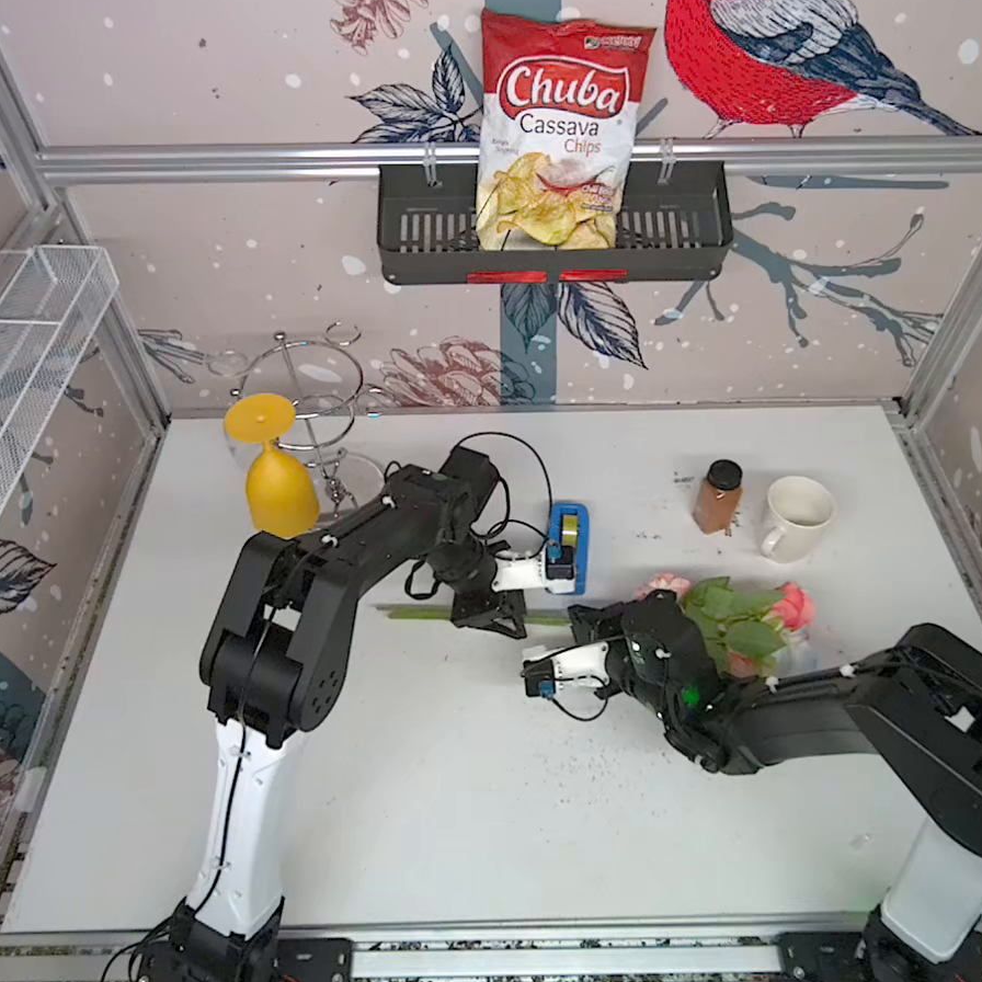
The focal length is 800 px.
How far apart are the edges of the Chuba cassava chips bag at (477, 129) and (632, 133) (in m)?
0.168
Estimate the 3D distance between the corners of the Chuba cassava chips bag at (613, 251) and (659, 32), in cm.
22.8
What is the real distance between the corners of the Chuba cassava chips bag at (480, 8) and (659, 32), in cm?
19.1
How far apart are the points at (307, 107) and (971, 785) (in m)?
0.907
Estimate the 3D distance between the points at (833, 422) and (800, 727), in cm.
73.7
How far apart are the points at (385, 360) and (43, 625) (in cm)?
58.0
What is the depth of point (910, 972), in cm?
64.8
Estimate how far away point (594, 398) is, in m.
1.264
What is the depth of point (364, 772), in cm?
87.6
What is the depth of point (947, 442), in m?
1.218
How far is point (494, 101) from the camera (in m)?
0.855
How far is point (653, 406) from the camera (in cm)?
127.1
